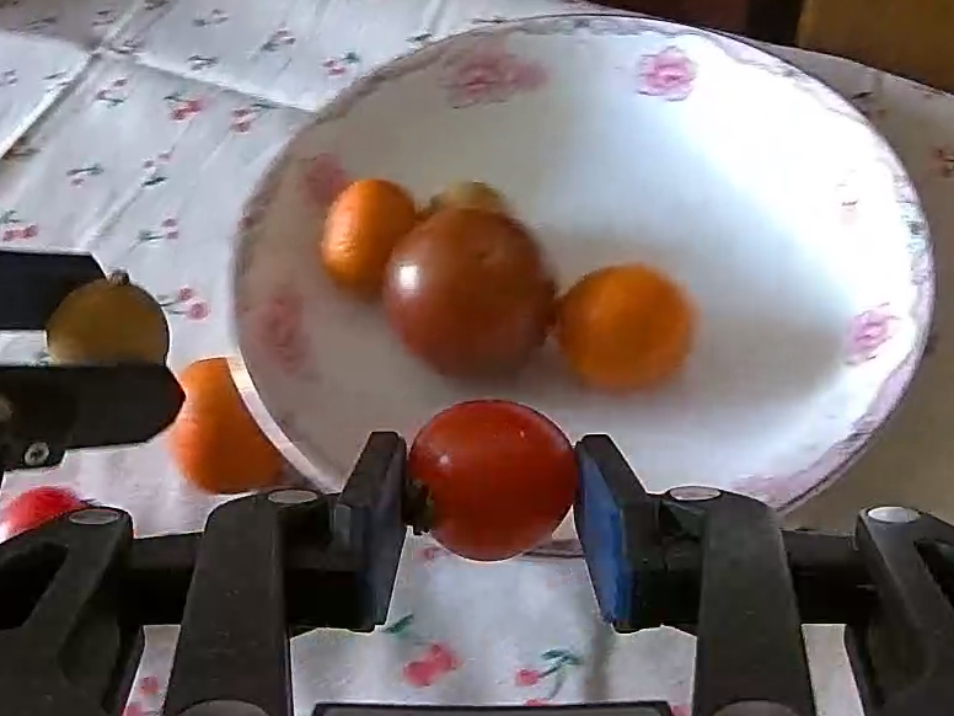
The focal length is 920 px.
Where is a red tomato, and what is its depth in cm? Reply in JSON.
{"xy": [491, 482], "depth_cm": 14.3}
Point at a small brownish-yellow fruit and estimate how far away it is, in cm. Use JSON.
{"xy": [107, 322], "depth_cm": 17.8}
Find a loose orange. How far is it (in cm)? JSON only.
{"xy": [218, 427], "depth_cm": 20.8}
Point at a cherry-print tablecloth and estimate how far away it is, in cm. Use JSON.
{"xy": [27, 95], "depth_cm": 34.2}
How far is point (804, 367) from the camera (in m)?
0.222
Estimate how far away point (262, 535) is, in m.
0.091
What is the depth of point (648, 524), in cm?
10.8
